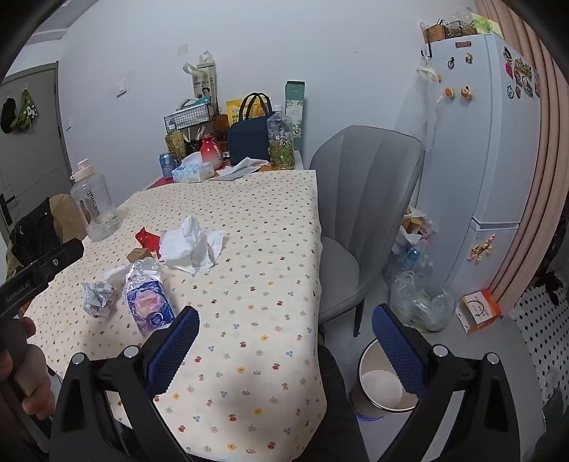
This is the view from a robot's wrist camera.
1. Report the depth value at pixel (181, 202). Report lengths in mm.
around 579 mm
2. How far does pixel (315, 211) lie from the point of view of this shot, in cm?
around 49.7 cm
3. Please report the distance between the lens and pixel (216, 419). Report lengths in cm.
around 15.3 cm
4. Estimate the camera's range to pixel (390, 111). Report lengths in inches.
around 35.6 in
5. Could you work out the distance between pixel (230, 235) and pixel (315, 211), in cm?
around 20.2 cm
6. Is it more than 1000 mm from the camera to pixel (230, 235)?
no
